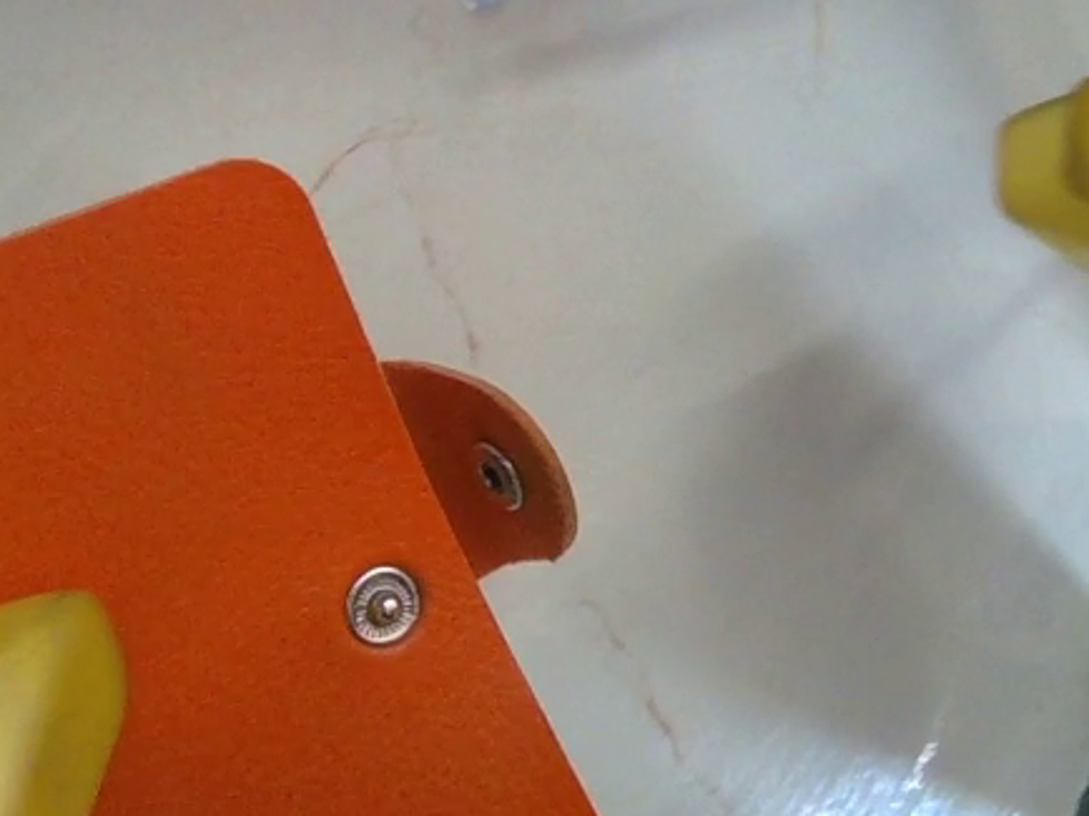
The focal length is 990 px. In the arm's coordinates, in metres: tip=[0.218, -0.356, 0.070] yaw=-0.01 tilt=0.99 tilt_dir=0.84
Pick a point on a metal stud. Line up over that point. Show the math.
Metal stud: at (382, 608)
Going straight down, the gripper lands at: (473, 625)
Gap right in the picture ≈ -0.010 m
Gap up in the picture ≈ 0.003 m
Picture right, in the arm's axes = (cos(yaw), sin(yaw)) = (cos(-0.01), sin(-0.01)) = (1.000, -0.010)
Picture up, in the arm's axes = (-sin(yaw), cos(yaw)) = (0.010, 1.000)
Move = gap right × picture right + gap up × picture up = -0.010 × (1.000, -0.010) + 0.003 × (0.010, 1.000) = (-0.010, 0.003) m
New position = tip + move = (0.218, -0.356) + (-0.010, 0.003) = (0.208, -0.353) m
Length of the move = √((-0.010)² + 0.003²) = 0.010 m
Lined up before moving (within 0.02 m)? 0.010 < 0.02, so yes
